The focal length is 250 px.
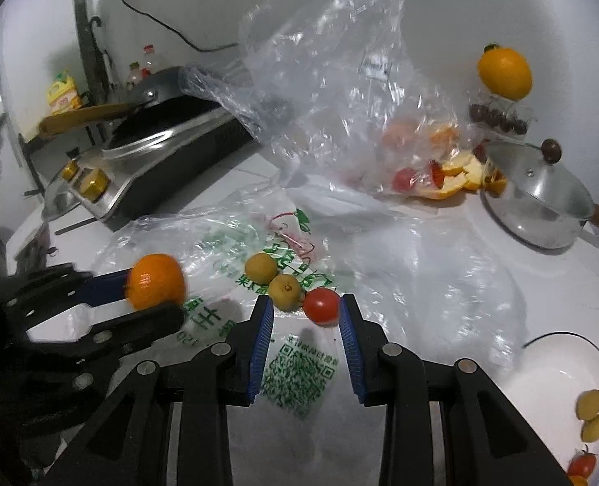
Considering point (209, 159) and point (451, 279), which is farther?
point (209, 159)

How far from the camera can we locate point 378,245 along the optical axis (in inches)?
7.32

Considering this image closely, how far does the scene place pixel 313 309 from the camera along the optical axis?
169mm

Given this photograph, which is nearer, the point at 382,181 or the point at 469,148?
the point at 382,181

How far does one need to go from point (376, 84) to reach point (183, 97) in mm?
330

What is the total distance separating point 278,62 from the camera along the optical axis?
21.0 centimetres

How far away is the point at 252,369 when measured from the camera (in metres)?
0.08

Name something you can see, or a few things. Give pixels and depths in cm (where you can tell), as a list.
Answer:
- steel lidded pot [536,200]
- pan [159,115]: 33.1 cm
- red tomato [320,306]: 16.7 cm
- crumpled clear bag [334,89]
- orange [504,72]
- white plate [557,377]

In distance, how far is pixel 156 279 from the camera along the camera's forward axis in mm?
120

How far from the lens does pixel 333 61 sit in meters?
0.21

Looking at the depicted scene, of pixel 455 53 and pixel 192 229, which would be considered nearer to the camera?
pixel 192 229

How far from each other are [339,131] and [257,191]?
0.338 ft

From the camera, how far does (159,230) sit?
0.23 meters

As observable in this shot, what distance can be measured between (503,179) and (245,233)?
0.27 metres

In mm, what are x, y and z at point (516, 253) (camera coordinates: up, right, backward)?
(-14, 228, -196)

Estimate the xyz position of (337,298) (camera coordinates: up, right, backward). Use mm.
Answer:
(-38, 25, -169)

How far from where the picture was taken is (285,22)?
6.97 inches

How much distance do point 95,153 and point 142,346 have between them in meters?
0.45
